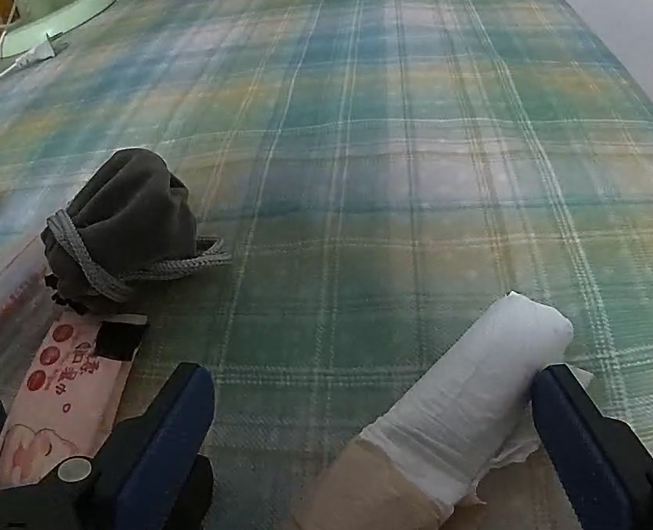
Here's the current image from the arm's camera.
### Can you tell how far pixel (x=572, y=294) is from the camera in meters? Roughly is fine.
0.15m

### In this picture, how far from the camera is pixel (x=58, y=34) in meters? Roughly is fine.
0.45m

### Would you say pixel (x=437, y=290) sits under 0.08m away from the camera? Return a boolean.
false

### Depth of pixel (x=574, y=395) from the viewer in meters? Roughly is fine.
0.09m

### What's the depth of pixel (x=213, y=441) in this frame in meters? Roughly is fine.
0.13m

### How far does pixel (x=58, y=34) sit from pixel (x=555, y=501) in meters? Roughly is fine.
0.60m

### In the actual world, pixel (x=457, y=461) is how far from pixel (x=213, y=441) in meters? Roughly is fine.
0.07m

